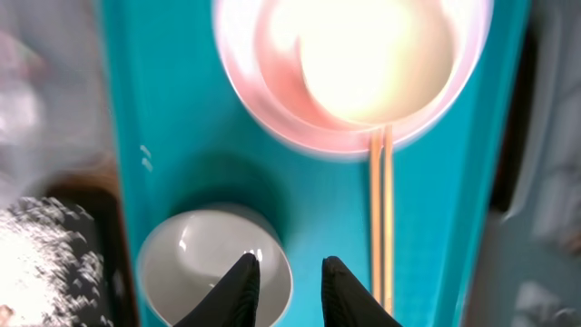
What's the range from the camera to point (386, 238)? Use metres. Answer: 0.257 metres.
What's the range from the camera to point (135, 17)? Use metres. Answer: 0.221 metres.
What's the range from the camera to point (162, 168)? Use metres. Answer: 0.252 metres.
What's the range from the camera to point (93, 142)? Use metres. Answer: 0.246 metres.
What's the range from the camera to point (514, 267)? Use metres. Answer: 0.231 metres.
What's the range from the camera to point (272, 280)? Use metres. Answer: 0.263 metres.
